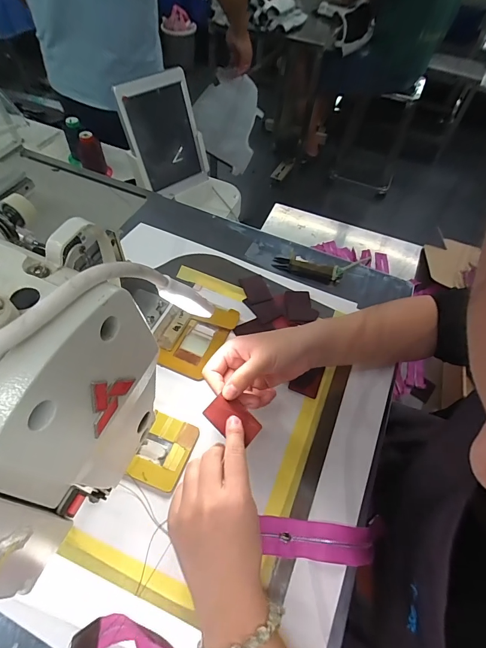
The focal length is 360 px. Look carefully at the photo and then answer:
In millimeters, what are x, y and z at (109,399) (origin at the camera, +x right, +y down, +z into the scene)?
(-75, 42, 200)

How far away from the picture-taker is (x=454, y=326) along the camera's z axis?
1.443ft

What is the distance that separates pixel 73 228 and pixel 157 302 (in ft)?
0.940

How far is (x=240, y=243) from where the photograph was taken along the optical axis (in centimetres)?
56.6

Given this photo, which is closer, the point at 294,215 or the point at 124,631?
the point at 124,631

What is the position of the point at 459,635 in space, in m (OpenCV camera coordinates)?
(0.142, 0.203, 0.232)

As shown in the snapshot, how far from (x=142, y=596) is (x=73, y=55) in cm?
127.3

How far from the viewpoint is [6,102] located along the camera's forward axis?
85.6cm

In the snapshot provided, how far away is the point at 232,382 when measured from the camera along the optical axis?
333 millimetres

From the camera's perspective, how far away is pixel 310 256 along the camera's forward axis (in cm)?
55.3

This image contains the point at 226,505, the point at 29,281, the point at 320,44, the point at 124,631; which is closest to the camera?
the point at 29,281

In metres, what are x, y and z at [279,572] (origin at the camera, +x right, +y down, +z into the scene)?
(0.034, 0.229, 0.329)

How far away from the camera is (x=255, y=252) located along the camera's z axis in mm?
555

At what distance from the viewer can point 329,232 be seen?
1021 mm

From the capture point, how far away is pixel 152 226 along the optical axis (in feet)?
1.903

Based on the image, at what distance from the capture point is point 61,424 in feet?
0.560

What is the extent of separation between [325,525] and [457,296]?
0.975 ft

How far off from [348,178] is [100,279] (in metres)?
2.149

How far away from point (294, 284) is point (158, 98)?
0.455 meters

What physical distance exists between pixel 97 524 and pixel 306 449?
221 millimetres

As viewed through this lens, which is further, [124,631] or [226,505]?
[124,631]

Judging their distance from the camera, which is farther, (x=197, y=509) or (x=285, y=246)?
(x=285, y=246)

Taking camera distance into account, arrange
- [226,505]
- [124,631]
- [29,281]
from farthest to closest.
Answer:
[124,631] → [226,505] → [29,281]
